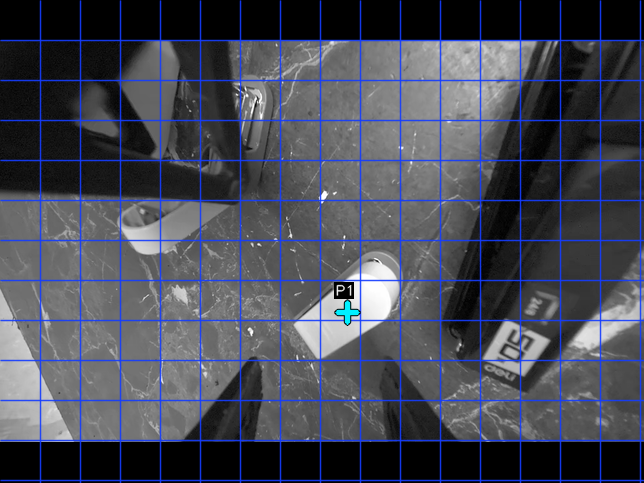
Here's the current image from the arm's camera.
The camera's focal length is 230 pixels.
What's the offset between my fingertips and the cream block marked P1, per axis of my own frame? 13 mm right / 16 mm up / 15 mm forward
